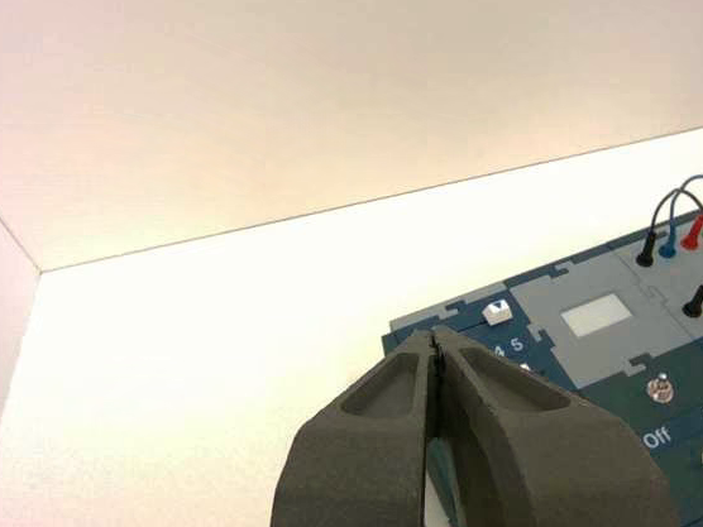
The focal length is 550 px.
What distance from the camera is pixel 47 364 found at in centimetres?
56.7

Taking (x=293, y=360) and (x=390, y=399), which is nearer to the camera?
(x=390, y=399)

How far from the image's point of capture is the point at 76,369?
21.92 inches

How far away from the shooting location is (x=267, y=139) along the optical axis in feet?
1.890

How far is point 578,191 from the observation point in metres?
0.622

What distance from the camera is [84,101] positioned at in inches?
20.29

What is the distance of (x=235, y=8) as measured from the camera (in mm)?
476

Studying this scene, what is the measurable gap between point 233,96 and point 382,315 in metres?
0.257

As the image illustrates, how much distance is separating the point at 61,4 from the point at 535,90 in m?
0.455

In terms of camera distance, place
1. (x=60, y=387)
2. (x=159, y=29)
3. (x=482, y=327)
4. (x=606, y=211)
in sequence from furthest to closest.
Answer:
1. (x=606, y=211)
2. (x=60, y=387)
3. (x=159, y=29)
4. (x=482, y=327)

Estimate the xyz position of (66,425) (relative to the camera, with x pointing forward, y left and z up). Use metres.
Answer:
(0.517, 0.257, -0.147)

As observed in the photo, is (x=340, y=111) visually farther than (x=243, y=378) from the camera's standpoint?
Yes

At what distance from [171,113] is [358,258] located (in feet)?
0.774

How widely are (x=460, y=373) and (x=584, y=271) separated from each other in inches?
14.62

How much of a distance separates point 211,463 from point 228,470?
0.017 metres

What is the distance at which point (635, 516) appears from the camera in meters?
0.067

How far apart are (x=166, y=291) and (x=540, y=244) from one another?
40.7 cm

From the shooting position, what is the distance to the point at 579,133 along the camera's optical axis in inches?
25.34

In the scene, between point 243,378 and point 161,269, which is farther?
point 161,269

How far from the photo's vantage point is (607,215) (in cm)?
59.1

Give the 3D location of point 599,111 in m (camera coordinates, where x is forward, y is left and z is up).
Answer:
(0.625, -0.295, 0.181)

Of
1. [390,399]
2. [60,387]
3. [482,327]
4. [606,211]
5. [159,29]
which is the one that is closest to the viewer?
[390,399]

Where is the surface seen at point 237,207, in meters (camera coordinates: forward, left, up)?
(0.636, 0.129, 0.064)
